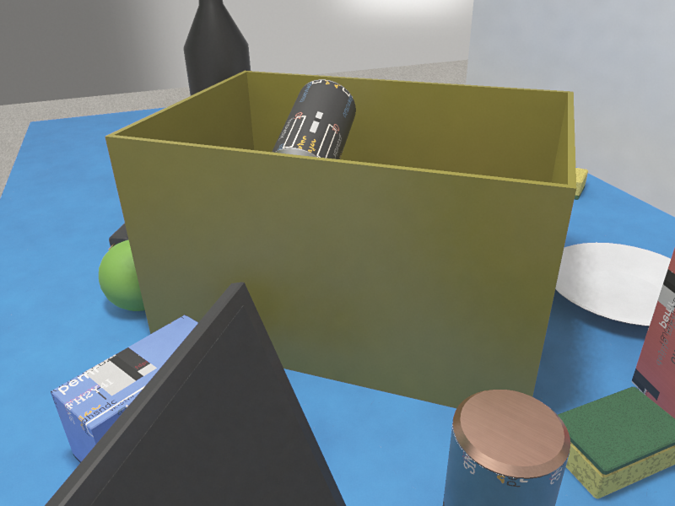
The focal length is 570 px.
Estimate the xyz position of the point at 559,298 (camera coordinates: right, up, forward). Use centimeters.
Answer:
(25.4, -5.2, 64.7)

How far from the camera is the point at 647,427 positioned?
1.437 ft

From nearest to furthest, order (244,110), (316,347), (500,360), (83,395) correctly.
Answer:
(83,395) < (500,360) < (316,347) < (244,110)

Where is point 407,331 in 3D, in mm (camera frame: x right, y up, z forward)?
(59, -66, 481)

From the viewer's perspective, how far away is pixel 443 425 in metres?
0.488

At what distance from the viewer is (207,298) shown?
0.542 metres

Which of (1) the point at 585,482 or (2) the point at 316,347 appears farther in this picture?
(2) the point at 316,347

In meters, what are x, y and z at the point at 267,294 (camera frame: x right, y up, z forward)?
(-0.064, -0.038, 0.514)

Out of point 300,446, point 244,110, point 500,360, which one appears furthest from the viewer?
point 244,110

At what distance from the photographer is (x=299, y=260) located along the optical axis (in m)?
0.482

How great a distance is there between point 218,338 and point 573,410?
32.4cm

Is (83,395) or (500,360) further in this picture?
(500,360)

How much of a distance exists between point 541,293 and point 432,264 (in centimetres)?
8.3

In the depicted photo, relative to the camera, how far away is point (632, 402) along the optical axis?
46.1 cm

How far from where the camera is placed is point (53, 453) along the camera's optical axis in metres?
0.469

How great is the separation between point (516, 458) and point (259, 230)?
0.892ft

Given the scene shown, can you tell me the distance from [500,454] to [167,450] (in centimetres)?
18.3

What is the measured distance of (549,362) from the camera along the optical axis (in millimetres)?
555

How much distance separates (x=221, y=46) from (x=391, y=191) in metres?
0.434

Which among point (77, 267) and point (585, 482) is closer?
point (585, 482)

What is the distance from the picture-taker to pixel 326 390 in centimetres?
52.6

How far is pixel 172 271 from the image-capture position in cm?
53.9

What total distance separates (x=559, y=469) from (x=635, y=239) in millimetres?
550
